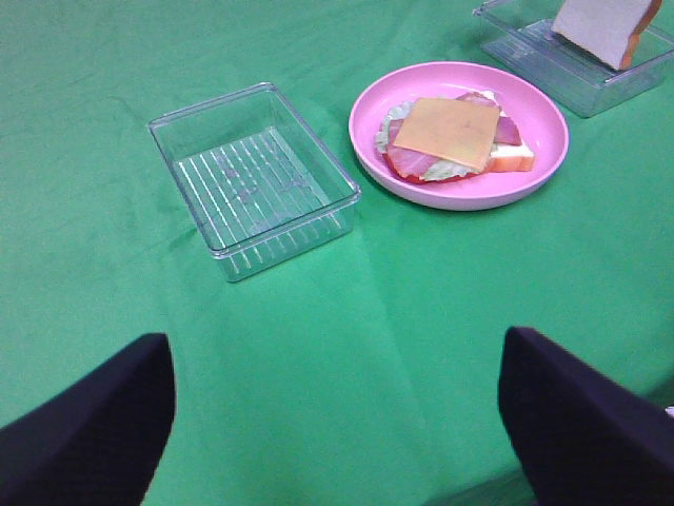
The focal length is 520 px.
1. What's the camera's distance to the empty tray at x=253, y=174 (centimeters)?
51.8 cm.
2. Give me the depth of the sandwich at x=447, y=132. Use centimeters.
49.6 cm.
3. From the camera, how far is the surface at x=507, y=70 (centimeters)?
61.8 cm.
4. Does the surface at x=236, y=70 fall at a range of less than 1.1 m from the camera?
Yes.
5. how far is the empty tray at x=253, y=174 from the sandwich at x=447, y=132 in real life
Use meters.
0.193 m.
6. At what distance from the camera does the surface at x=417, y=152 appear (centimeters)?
48.2 cm.
